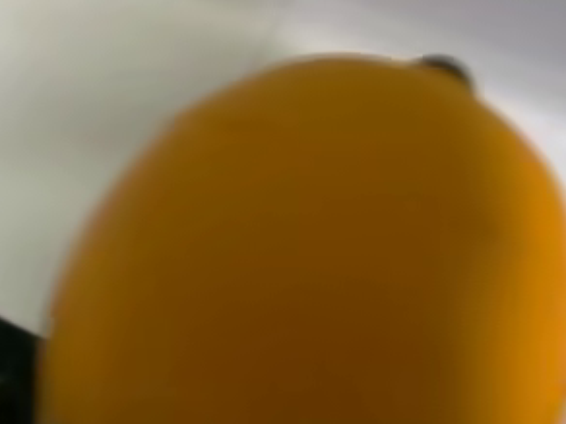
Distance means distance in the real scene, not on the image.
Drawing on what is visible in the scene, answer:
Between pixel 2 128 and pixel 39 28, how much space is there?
45 mm

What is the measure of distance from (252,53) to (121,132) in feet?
0.18

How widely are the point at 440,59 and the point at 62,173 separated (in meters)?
0.13

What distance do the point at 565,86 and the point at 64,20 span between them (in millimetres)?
182

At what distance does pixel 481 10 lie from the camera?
0.750 feet

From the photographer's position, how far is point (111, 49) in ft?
0.76

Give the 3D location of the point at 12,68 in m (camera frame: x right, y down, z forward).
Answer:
(-0.099, -0.053, 0.232)

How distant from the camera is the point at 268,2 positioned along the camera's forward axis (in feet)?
0.78

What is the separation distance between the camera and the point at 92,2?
243mm

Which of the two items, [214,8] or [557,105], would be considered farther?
[214,8]

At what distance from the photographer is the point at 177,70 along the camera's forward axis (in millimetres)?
227

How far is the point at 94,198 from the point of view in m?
0.21

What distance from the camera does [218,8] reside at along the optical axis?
23.8 centimetres

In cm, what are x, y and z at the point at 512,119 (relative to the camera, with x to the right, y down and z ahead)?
(7.6, -3.1, 20.9)

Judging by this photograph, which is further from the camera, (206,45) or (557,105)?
(206,45)

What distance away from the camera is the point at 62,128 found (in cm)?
22.0
